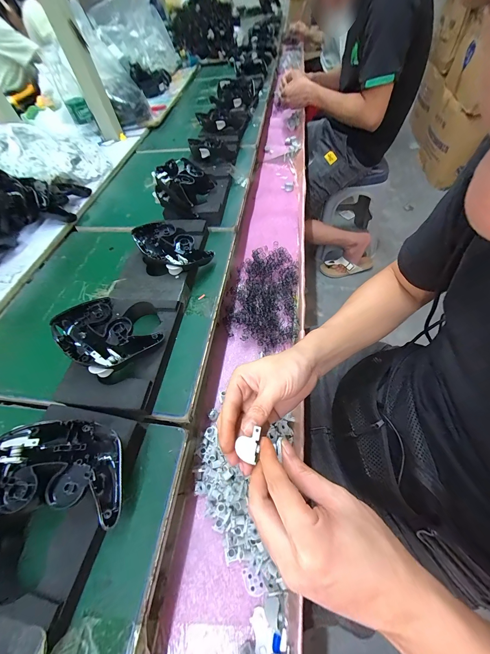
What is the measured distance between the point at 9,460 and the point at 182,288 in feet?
0.96

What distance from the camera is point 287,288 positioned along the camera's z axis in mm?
566

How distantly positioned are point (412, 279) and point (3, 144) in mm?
961

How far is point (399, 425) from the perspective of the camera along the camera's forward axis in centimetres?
35.2

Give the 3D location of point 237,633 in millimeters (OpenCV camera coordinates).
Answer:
(-8, 349, 296)

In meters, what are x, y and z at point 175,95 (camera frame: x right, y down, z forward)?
(-0.305, -1.019, 1.143)

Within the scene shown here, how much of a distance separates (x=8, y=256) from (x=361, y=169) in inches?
50.39

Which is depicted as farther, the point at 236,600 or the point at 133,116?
the point at 133,116

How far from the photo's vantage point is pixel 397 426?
13.91 inches

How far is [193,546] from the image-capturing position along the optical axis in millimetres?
341

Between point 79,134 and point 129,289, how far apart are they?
2.567 ft

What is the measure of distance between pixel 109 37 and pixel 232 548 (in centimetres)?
180.5

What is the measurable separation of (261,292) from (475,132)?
206.3 centimetres

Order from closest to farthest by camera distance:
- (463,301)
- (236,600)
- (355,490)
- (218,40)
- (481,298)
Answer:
(481,298), (463,301), (236,600), (355,490), (218,40)

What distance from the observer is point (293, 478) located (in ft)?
0.77

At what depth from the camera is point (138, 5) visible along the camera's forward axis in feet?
3.73

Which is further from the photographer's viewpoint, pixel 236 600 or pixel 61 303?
pixel 61 303

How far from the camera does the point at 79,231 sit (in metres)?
0.63

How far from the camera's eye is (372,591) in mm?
175

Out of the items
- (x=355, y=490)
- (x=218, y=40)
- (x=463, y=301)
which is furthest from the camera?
(x=218, y=40)

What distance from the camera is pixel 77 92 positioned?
0.89 metres

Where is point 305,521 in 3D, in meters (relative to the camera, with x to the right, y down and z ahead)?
(0.043, 0.138, 0.186)
